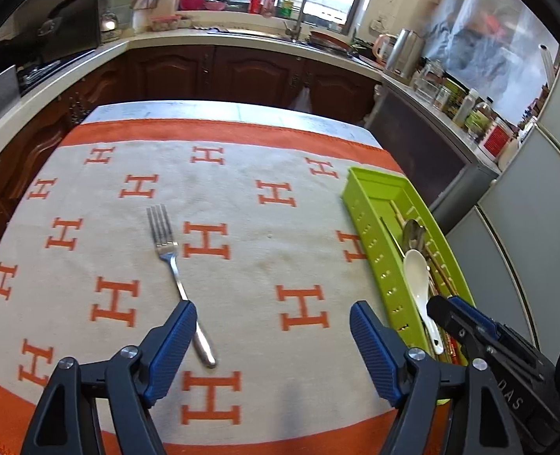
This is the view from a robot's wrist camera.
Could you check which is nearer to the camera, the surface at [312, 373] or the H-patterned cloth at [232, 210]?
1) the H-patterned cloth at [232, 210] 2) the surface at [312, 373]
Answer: 2
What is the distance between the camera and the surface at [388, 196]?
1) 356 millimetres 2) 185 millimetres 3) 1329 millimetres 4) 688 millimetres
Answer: 1
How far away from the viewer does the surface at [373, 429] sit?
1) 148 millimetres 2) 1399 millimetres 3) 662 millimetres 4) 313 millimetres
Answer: 1
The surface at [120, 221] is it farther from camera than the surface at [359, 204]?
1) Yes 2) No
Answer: 2
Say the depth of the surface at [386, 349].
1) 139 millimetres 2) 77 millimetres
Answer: 2
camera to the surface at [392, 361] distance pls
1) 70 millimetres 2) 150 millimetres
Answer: 1
